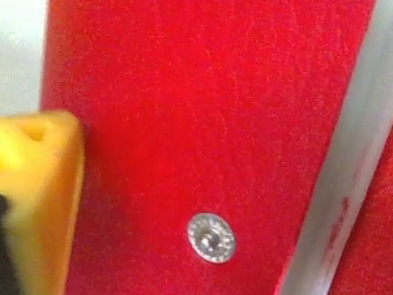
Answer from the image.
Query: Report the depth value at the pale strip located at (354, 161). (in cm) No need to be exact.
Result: 9 centimeters.
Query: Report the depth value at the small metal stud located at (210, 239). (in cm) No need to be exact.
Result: 10 centimeters.
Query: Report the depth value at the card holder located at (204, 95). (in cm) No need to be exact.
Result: 10 centimeters.
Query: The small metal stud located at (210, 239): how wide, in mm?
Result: 11 millimeters.
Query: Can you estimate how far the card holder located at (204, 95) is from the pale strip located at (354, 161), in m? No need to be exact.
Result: 0.03 meters.
